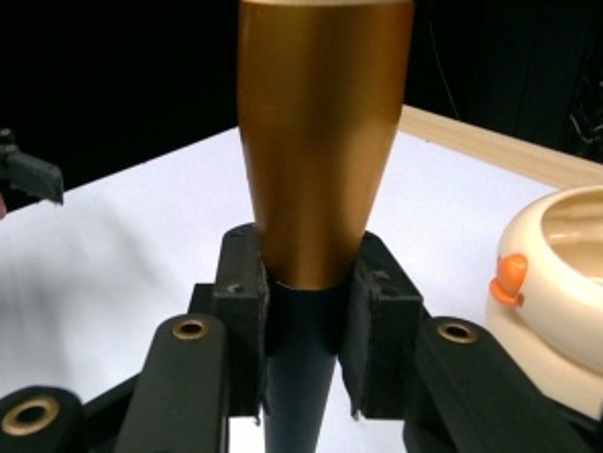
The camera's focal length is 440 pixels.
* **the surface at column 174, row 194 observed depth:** 44 cm
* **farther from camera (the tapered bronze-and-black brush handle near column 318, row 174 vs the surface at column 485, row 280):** The surface at column 485, row 280
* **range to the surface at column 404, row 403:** 8 cm
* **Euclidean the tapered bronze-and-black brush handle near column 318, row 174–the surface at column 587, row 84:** 160 cm
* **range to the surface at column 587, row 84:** 138 cm
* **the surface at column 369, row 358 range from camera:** 8 cm
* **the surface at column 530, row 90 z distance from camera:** 129 cm
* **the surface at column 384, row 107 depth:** 7 cm
